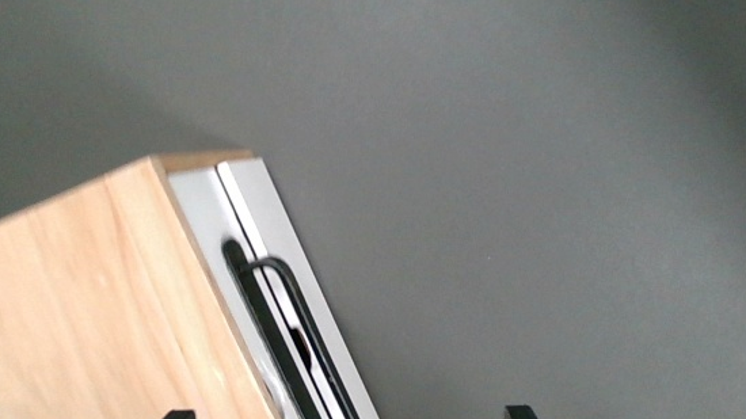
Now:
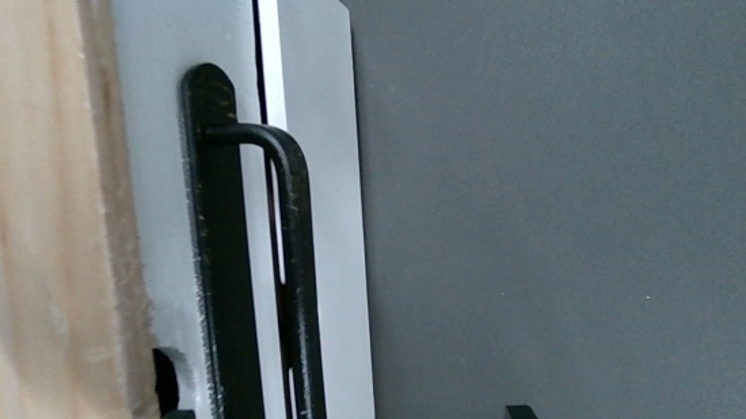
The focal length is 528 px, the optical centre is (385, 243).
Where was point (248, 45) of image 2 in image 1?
[233, 216]
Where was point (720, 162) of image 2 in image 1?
[497, 175]
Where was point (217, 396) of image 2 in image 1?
[288, 390]
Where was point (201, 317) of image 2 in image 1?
[269, 356]
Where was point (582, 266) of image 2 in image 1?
[449, 256]
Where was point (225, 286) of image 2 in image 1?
[272, 338]
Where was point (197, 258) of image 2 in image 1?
[257, 330]
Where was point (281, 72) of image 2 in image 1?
[253, 223]
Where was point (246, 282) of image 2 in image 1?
[279, 334]
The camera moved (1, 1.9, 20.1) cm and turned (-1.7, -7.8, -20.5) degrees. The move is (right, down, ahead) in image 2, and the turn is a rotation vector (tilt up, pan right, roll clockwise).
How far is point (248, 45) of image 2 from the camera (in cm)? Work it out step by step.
Same point in image 1: (233, 216)
Lens distortion: small
Corrected for the turn = (233, 216) rotated by (1.7, 7.8, 20.5) degrees = (328, 164)
Disparity in y = 164 - 45 = 119 px
Pixels from centre = 164 - 243 = -79 px
Depth = (focal length × move down - pixels from centre × move ahead) / disparity = (528 × 1.9 - (-79) × 20.1) / 119 = (1003.2 - (-1587.9)) / 119 = 2591.1 / 119 = 21.8 cm
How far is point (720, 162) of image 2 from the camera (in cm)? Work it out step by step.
Same point in image 1: (497, 175)
Lens distortion: small
Corrected for the turn = (497, 175) rotated by (1.7, 7.8, 20.5) degrees = (594, 215)
Disparity in x = 594 - 720 = -126 px
Pixels from centre = 594 - 385 = 209 px
Depth = (focal length × move right - pixels from centre × move ahead) / disparity = (528 × 1 - 209 × 20.1) / (-126) = (528 - 4200.9) / (-126) = -3672.9 / (-126) = 29.2 cm
